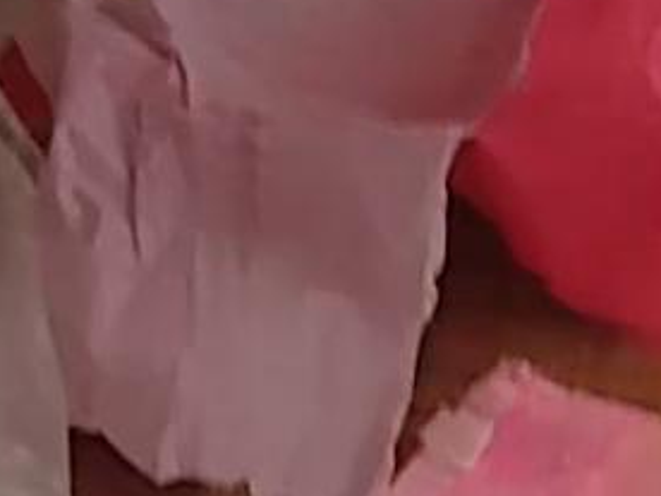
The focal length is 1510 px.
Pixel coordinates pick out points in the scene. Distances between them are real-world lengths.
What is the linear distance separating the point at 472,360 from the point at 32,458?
0.199 m

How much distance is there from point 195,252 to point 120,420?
8.0cm

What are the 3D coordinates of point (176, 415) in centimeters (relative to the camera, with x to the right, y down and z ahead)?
(-6.0, 6.5, 58.6)

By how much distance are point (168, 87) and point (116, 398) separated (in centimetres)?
13.8

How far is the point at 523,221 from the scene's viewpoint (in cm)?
62.0

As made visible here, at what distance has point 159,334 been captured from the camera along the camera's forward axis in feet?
1.977

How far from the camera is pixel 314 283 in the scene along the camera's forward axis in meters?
0.624

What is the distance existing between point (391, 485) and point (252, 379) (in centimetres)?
7.1

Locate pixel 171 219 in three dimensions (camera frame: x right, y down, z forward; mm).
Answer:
(-65, -12, 623)

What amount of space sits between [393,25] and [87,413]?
0.248 metres

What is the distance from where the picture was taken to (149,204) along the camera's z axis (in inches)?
24.57

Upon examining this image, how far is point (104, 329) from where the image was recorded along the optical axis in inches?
23.56

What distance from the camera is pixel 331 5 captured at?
2.350 ft

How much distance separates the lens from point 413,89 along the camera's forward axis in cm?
69.2

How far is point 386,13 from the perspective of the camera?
2.355ft

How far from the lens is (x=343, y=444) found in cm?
59.6

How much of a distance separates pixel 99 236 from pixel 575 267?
196 mm

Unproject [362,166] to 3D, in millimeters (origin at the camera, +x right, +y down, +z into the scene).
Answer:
(13, -33, 609)
